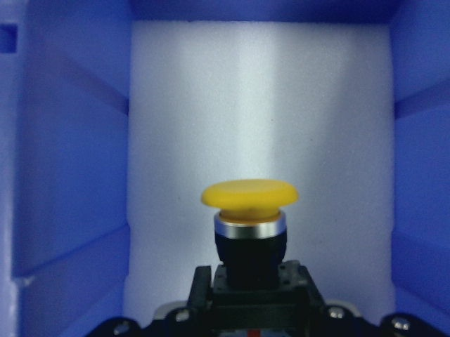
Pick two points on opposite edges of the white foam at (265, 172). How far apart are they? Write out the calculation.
True size: about 17.2 cm
Endpoints: (128, 172), (392, 172)
Apparent size = 392 - 128 = 264 px
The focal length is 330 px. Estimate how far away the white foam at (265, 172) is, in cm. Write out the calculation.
Depth = focal length * true size / apparent size = 330 * 17.2 / 264 = 21.5 cm
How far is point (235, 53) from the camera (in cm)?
21.7
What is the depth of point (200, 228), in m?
0.213
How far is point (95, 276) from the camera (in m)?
0.165
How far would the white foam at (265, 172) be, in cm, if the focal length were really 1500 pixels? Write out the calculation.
Depth = focal length * true size / apparent size = 1500 * 17.2 / 264 = 97.7 cm
